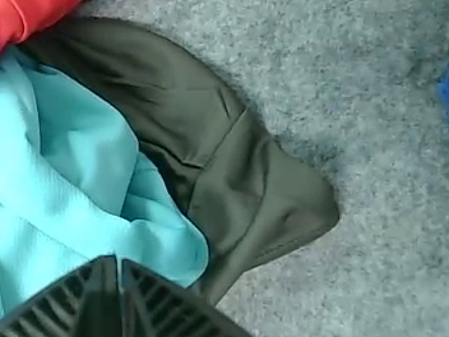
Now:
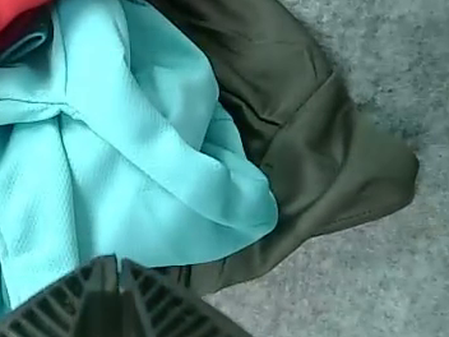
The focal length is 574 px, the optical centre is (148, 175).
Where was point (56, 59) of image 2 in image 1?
out of view
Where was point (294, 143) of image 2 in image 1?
[215, 184]
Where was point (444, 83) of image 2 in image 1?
[351, 105]
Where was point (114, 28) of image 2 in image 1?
[18, 105]
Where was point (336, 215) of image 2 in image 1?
[264, 247]
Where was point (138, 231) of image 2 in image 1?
hidden
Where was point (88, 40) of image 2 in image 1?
out of view
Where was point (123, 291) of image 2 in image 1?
on the gripper
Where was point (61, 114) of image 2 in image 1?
out of view
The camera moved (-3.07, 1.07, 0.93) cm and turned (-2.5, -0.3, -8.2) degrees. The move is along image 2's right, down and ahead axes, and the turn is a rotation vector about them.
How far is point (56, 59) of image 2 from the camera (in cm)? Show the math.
Same point in image 1: out of view, so can't triangulate
Depth ≈ 21.2 cm
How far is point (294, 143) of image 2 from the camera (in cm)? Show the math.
Same point in image 1: (215, 184)
Lens distortion: small
With the camera's turn undone = (215, 184) rotated by (2.5, 0.3, 8.2) degrees = (218, 169)
Disparity in x = 218 - 294 = -76 px
Pixels from centre = 218 - 148 = 70 px
Depth = (focal length × move right - pixels from centre × move ahead) / disparity = (574 × (-3.07) - 70 × 0.93) / (-76) = (-1762.18 - 65.1) / (-76) = -1827.28 / (-76) = 24.0 cm
